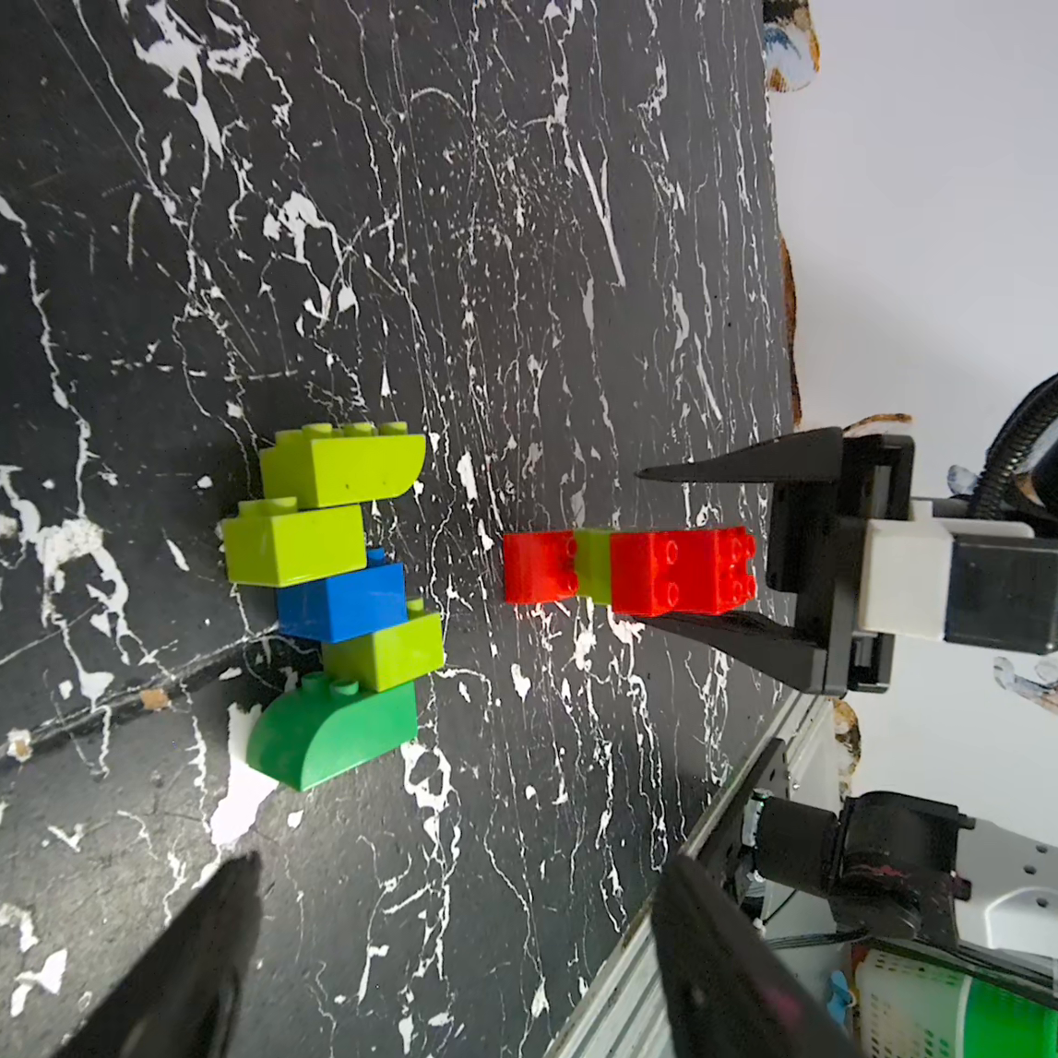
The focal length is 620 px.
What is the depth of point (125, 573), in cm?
17.3
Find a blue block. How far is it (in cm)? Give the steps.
Position in the image: (331, 609)
Edges: (279, 618), (405, 581)
Apparent span = √((405 − 279)² + (618 − 581)²) = 131 px
Actual span ≈ 4.1 cm
Depth = focal length × actual span ÷ apparent span = 620 × 4.1 ÷ 131 = 19.4 cm
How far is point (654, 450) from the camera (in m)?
0.407
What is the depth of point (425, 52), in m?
0.255
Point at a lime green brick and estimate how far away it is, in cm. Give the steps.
Position in the image: (356, 463)
Edges: (261, 466), (423, 463)
Apparent span = √((423 − 261)² + (466 − 463)²) = 162 px
Actual span ≈ 5.2 cm
Depth = focal length × actual span ÷ apparent span = 620 × 5.2 ÷ 162 = 19.9 cm
